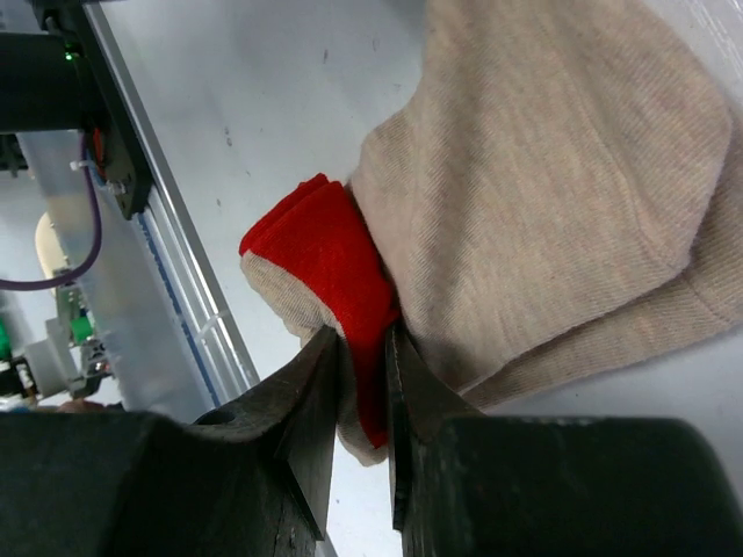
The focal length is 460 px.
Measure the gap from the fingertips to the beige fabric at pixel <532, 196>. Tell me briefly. Around 74 millimeters to the beige fabric at pixel <532, 196>.
